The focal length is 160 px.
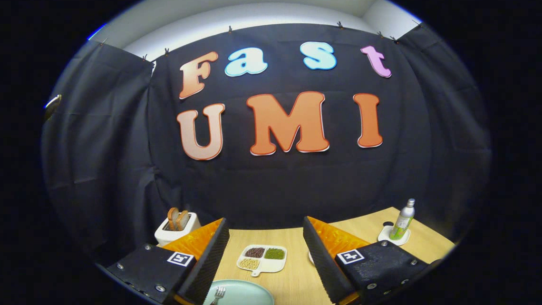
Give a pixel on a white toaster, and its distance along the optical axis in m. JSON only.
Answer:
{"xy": [175, 228], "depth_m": 0.387}

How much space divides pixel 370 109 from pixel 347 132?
0.204m

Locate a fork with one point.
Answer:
(218, 295)

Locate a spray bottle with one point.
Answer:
(403, 220)

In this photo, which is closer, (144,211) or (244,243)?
(244,243)

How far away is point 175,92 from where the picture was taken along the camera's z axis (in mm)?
768

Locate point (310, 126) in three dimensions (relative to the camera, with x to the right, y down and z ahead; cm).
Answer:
(18.6, -13.8, 70.5)

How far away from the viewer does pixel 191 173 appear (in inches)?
32.38

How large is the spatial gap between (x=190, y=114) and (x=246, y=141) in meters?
0.373

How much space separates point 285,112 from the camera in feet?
2.338

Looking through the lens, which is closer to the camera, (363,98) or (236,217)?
(363,98)

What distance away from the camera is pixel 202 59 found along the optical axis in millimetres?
729

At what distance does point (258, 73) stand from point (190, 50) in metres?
0.590

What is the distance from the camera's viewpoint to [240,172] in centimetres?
77.6

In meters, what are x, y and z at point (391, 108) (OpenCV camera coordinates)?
(0.664, -0.283, 0.638)

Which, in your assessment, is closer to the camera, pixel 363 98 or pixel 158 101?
pixel 363 98

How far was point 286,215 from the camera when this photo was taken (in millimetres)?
769

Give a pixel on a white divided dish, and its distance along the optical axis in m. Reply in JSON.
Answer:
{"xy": [263, 258], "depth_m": 0.416}

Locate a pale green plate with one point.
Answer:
(247, 302)

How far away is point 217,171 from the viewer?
2.603ft

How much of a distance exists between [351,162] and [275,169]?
0.380 metres

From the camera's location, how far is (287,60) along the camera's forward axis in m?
0.680
